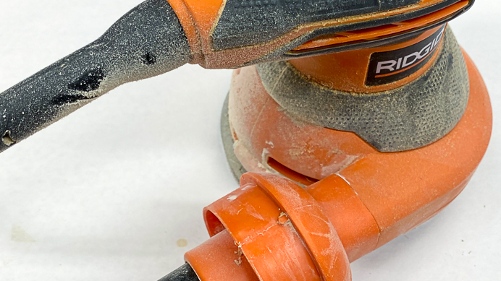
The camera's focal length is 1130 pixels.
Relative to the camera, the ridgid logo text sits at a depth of nineteen inches.
